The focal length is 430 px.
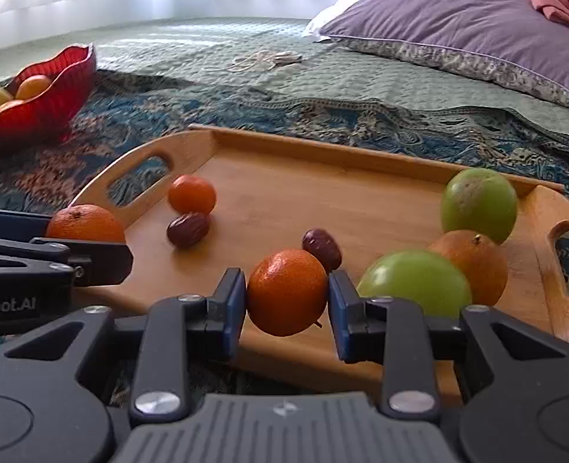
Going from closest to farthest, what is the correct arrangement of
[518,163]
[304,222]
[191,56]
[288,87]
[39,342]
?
[39,342], [304,222], [518,163], [288,87], [191,56]

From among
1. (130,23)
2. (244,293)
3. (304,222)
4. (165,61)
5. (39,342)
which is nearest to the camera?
(39,342)

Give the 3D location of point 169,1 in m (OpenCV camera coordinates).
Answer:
(-0.519, -1.008, 1.697)

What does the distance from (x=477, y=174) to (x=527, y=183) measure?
113mm

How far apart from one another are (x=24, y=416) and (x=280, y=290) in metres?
0.09

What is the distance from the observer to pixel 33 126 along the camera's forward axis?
15.87 inches

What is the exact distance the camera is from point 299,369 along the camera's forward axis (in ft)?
0.63

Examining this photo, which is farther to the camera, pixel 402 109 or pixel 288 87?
pixel 288 87

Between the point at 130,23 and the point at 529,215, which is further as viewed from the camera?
the point at 130,23

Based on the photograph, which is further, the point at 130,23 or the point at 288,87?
the point at 130,23

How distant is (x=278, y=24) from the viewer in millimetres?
1425

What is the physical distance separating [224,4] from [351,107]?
1.43 m

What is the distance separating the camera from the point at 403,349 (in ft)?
0.25

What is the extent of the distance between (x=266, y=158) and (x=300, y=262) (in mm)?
285

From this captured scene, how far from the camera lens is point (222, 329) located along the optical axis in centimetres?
9.7

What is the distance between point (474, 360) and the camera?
77 millimetres

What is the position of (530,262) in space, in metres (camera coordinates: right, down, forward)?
(0.174, 0.027, 0.276)

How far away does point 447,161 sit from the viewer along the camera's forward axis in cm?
44.4

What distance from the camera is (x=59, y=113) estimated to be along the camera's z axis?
426mm

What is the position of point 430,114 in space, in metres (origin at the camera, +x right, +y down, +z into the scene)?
(0.203, -0.158, 0.566)

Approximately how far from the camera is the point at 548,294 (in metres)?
0.24

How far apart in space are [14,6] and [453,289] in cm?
144.3

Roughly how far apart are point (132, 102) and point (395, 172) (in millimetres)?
406
